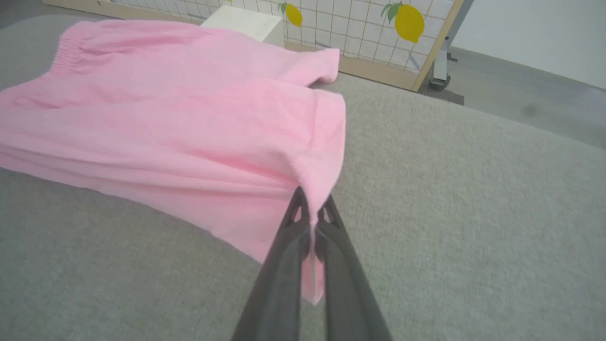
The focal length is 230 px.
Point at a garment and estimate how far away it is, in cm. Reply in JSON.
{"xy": [171, 119], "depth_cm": 18.5}
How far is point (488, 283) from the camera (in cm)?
15.4
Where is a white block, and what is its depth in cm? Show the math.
Location: (259, 25)
Edge pixels: (212, 14), (283, 32)
Size in pixels = sqrt((283 - 212)**2 + (32 - 14)**2) = 73 px
Physical size ~ 23.6 cm
Depth = focal length * physical size / size in pixels = 230 * 23.6 / 73 = 74.4 cm
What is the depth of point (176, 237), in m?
0.17
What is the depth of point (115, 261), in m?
0.16
